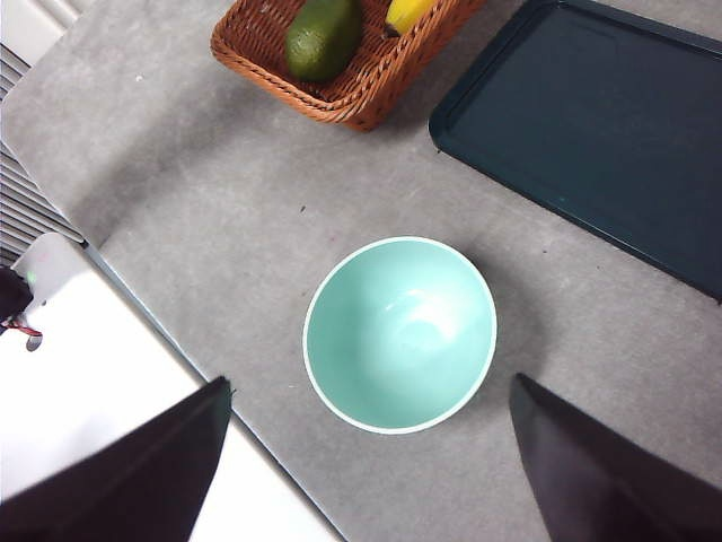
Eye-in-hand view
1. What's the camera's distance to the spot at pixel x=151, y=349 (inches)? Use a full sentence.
Relative to the camera, the spot at pixel x=151, y=349 sits at a depth of 16.8 in.
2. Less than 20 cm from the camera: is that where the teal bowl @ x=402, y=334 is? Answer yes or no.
no
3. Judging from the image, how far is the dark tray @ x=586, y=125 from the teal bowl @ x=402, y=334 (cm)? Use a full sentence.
A straight line from the dark tray @ x=586, y=125 to the teal bowl @ x=402, y=334 would be 19.9 cm long.
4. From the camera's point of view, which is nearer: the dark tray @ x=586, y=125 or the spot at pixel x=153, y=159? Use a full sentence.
In the comparison between the dark tray @ x=586, y=125 and the spot at pixel x=153, y=159, the closer to the camera is the dark tray @ x=586, y=125.
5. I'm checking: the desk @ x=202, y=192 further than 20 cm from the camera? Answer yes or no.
yes
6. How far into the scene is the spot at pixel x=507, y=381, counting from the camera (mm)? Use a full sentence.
The spot at pixel x=507, y=381 appears at a camera distance of 324 mm.
